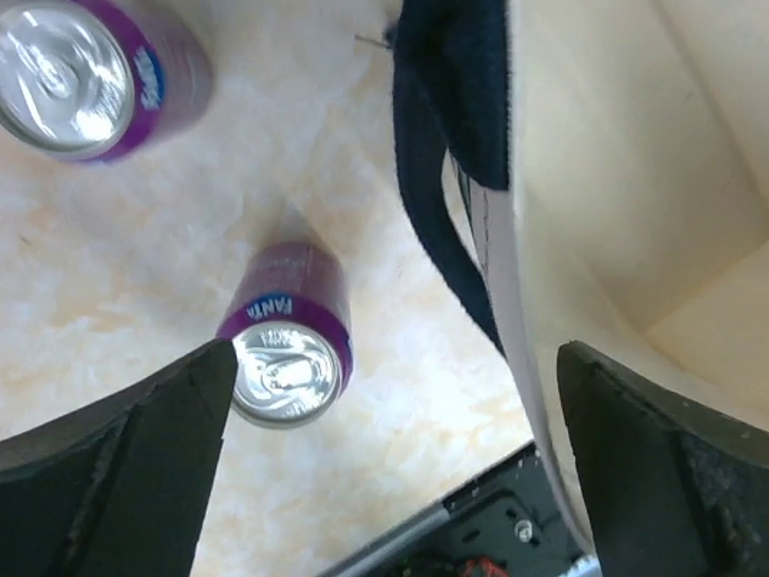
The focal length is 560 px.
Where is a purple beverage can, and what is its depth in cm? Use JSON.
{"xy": [91, 76], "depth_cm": 19.8}
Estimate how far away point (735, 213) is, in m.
0.359
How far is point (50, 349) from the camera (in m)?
0.349
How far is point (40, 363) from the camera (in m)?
0.352
